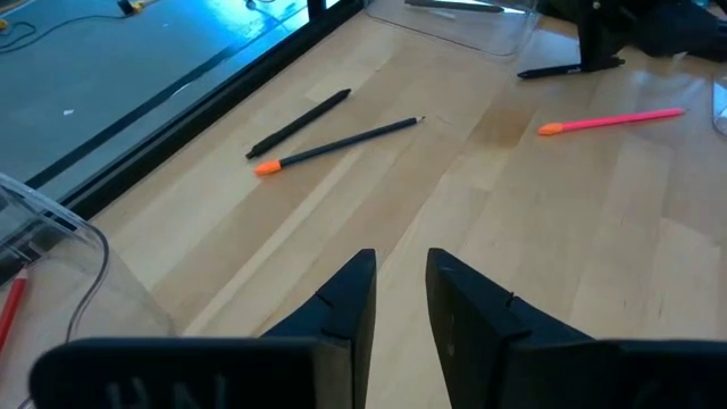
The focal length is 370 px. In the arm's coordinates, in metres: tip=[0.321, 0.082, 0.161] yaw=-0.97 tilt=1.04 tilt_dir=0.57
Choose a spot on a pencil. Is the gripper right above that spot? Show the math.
Pencil: at (341, 142)
Where the gripper would land: (370, 401)
Offset right in the image: about -0.029 m
Offset up in the image: about 0.235 m
Image right, in the arm's axes = (cos(yaw), sin(yaw)) = (cos(-0.97), sin(-0.97)) = (0.565, -0.825)
Image up, in the arm's axes = (-sin(yaw), cos(yaw)) = (0.825, 0.565)
Move = offset right * image right + offset up * image up = -0.029 * (0.565, -0.825) + 0.235 * (0.825, 0.565) = (0.177, 0.157) m
Target = tip + move = (0.321, 0.082) + (0.177, 0.157) = (0.498, 0.239) m
Length of the move = sqrt(0.177^2 + 0.157^2) = 0.237 m
Lined up (within 0.02 m)? 0.237 >= 0.02, so no
